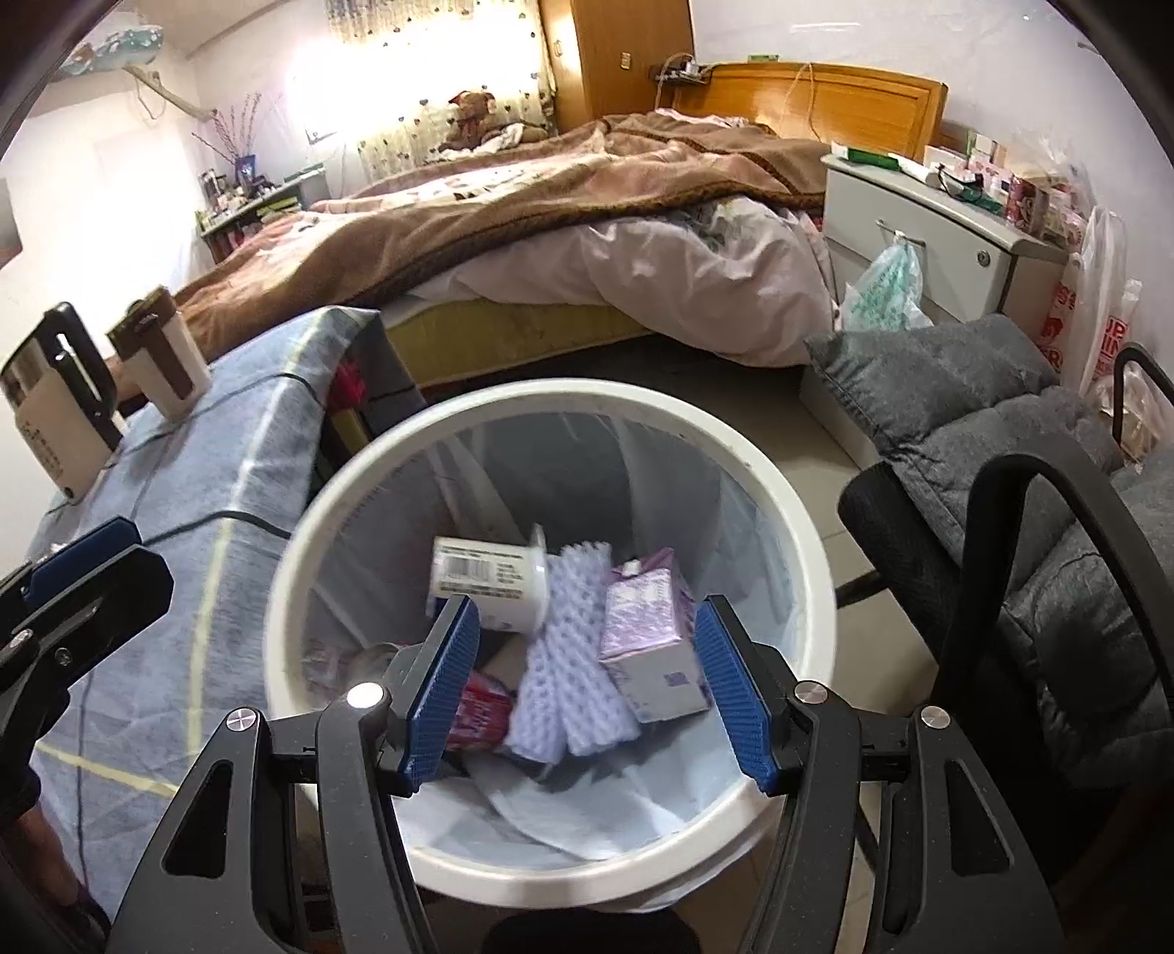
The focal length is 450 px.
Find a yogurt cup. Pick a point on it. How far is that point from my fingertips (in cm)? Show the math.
Where the fingertips would meet: pixel (588, 618), depth ≈ 12.9 cm
Yogurt cup: pixel (489, 584), depth ≈ 23.0 cm
Ahead = object depth - fingertip depth = 23.0 - 12.9 = 10.1 cm
Right of the fingertips ≈ -5.1 cm
Down from the fingertips ≈ 1.1 cm
Straight-line distance = √(ahead² + right² + down²) = √(10.1² + (-5.1)² + 1.1²) = 11.4 cm
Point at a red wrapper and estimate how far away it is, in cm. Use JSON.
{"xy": [481, 712], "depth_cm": 21.1}
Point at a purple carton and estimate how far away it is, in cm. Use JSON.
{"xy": [650, 646], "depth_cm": 17.7}
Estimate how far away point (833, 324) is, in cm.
67.4
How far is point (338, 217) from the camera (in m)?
1.155
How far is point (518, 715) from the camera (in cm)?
21.7
